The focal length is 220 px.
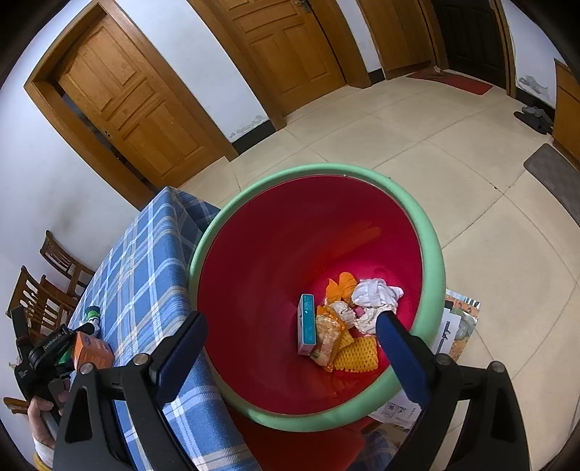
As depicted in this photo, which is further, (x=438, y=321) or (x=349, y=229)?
(x=349, y=229)

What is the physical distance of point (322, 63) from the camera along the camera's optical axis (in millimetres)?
1443

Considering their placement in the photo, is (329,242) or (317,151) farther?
(317,151)

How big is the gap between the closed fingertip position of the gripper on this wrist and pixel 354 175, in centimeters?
13.6

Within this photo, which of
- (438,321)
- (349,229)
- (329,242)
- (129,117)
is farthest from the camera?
(129,117)

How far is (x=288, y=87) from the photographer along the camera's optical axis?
1529 millimetres

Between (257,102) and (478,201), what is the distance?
5.055ft

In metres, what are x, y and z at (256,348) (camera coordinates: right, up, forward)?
(-0.046, -0.129, 0.275)

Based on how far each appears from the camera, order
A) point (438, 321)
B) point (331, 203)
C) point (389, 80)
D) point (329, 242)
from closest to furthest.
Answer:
point (438, 321), point (331, 203), point (329, 242), point (389, 80)

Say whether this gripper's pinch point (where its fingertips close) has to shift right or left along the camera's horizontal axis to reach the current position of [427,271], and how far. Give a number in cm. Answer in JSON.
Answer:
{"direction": "right", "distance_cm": 7.7}

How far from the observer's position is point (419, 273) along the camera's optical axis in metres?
0.127

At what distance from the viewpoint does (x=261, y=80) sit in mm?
1384

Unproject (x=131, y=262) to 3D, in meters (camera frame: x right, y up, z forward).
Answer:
(-0.244, -0.017, 0.277)

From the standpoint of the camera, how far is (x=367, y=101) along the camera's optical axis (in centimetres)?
132.7

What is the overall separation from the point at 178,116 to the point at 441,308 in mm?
1980

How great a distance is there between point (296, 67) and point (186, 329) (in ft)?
6.860

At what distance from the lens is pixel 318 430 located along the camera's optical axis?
0.104m

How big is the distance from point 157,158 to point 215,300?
198.7 centimetres

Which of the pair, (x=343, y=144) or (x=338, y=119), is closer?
(x=343, y=144)

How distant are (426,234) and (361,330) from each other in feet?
0.735

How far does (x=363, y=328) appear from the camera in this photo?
304mm

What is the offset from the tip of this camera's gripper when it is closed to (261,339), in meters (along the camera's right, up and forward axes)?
(-0.043, -0.087, 0.167)

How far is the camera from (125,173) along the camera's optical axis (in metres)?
1.471

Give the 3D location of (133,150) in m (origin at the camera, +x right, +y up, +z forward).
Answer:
(-1.413, 0.913, 1.482)

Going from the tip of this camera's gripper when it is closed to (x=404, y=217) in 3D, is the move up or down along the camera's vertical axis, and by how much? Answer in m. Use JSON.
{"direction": "up", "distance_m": 0.062}

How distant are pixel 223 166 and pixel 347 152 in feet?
3.387

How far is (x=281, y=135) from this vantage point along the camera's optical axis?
1.522 m
